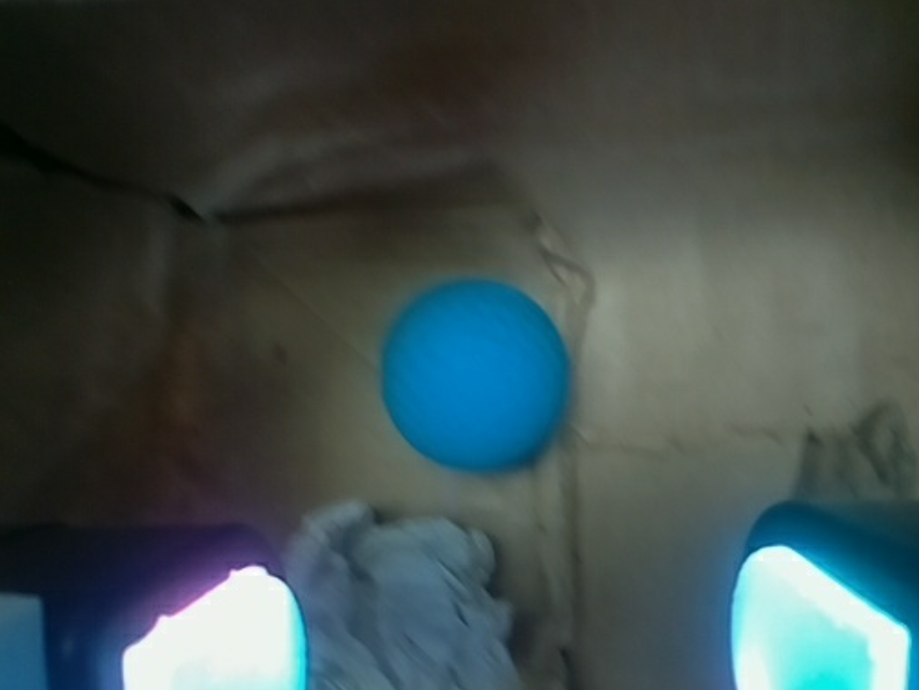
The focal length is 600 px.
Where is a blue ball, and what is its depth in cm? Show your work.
Pixel: (476, 374)
Edge pixels: (476, 280), (476, 471)
Size in the image = 471 - 280 = 191 px
Physical size ≈ 4.0 cm
Depth = focal length · physical size / size in the image = 600 · 4.0 / 191 = 12.6 cm
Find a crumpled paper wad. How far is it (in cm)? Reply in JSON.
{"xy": [404, 634], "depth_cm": 11.5}
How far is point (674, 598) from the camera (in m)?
0.148
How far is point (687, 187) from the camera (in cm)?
14.7
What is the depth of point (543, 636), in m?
0.148
